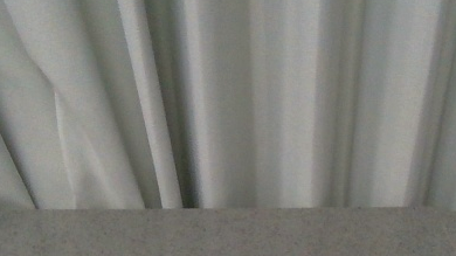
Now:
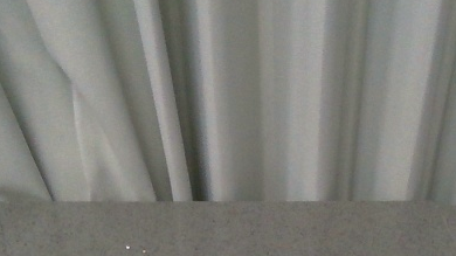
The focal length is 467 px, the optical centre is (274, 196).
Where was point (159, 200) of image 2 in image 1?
[147, 207]
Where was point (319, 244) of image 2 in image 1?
[314, 255]
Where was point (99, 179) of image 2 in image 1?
[85, 186]
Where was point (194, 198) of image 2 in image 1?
[184, 204]
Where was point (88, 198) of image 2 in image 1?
[73, 205]
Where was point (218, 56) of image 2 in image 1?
[207, 58]
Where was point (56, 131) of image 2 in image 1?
[39, 137]
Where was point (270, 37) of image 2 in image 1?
[262, 38]
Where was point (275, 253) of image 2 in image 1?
out of view
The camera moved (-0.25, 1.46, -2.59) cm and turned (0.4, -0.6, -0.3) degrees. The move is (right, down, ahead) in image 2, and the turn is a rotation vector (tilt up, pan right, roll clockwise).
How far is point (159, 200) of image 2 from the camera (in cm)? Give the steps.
Match in image 1: (147, 207)
Lens distortion: small
Corrected for the turn = (147, 207) rotated by (-0.4, 0.6, 0.3) degrees = (152, 210)
Shift in y = 210 − 200 = 10 px
Pixels from centre = 210 − 196 = 14 px
Depth = (focal length × move down − pixels from centre × move ahead) ÷ shift = (467 × 1.46 − 14 × (-2.59)) ÷ 10 = (681.82 − (-36.26)) ÷ 10 = 718.08 ÷ 10 = 71.8 cm
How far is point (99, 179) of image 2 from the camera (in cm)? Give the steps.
Match in image 1: (85, 186)
Lens distortion: small
Corrected for the turn = (85, 186) rotated by (-0.4, 0.6, 0.3) degrees = (91, 188)
Shift in y = 188 − 179 = 9 px, too small to triangulate
Estimated depth ≈ 68.3 cm
